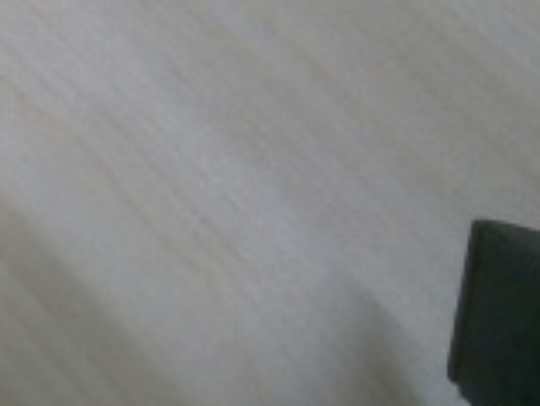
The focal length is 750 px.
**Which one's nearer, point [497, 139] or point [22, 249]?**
point [22, 249]

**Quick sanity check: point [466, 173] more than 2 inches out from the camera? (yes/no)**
yes

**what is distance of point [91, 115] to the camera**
4.8 inches

